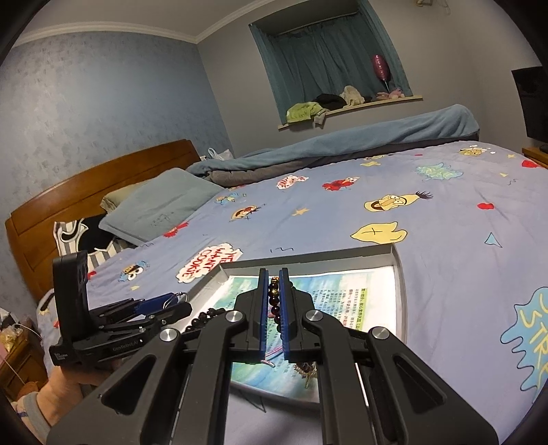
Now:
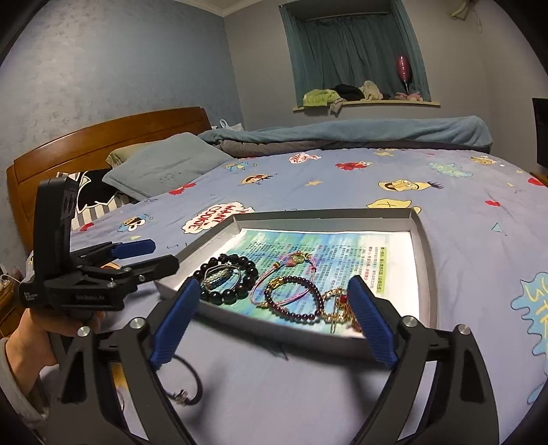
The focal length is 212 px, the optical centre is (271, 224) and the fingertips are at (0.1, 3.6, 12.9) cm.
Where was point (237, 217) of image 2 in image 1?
[224, 265]
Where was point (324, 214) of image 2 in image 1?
[305, 258]
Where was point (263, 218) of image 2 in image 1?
[247, 265]
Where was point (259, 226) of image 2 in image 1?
[245, 273]
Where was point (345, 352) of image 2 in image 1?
[316, 405]
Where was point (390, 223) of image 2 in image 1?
[371, 260]
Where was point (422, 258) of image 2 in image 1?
[399, 302]
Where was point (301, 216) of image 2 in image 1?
[283, 262]
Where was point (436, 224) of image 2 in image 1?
[422, 246]
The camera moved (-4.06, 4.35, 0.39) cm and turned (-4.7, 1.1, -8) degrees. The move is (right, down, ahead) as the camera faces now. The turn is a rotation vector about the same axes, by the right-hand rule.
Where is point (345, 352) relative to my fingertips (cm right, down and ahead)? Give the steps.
Same point in image 1: (316, 405)
Lens distortion: too large to triangulate
Depth by eye: about 11.7 cm
Right of the camera: about 5.0 cm
Down from the camera: about 8.6 cm
From the fingertips = (right, down, depth) - fingertips = (5.0, 8.6, 11.7) - (0.1, 3.6, 12.9) = (4.9, 5.0, -1.2) cm
Between the fingers? no
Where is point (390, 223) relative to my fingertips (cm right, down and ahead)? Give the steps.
Same point in image 1: (371, 260)
Lens distortion: too large to triangulate
Depth by eye: about 24.7 cm
Right of the camera: about 15.8 cm
Down from the camera: about -0.1 cm
From the fingertips = (right, down, depth) - fingertips = (15.8, -0.1, 24.7) - (0.1, 3.6, 12.9) = (15.7, -3.7, 11.8) cm
Between the fingers? no
